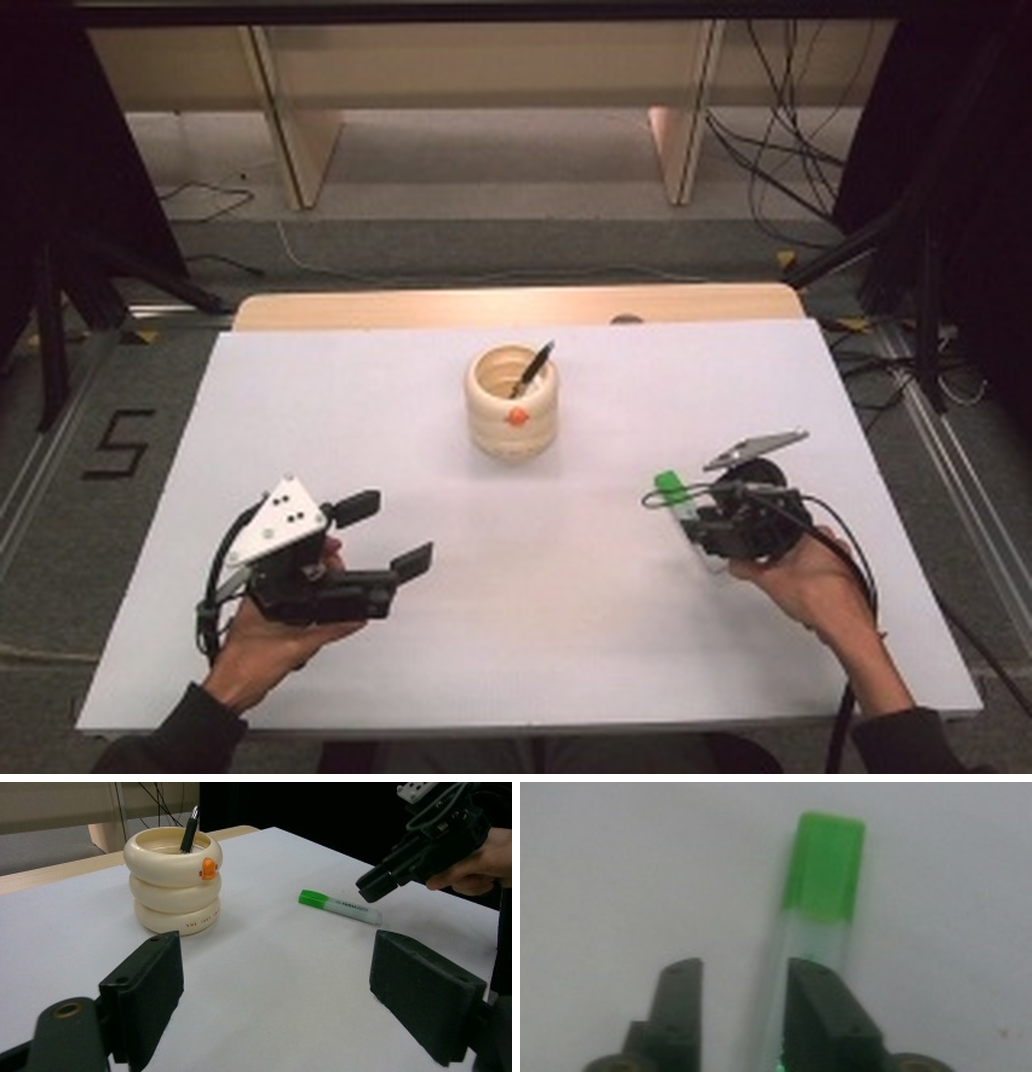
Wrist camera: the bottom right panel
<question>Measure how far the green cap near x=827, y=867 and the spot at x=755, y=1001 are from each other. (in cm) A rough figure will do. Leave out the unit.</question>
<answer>5</answer>
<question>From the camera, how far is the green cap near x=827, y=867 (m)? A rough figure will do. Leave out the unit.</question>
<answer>0.16</answer>
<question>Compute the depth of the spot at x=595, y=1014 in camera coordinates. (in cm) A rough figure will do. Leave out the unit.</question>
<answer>14</answer>
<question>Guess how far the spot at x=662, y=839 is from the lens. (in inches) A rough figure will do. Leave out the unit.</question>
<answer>7</answer>
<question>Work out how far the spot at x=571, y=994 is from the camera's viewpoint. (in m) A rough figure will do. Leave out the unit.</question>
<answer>0.14</answer>
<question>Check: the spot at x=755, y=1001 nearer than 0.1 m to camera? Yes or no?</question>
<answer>No.</answer>
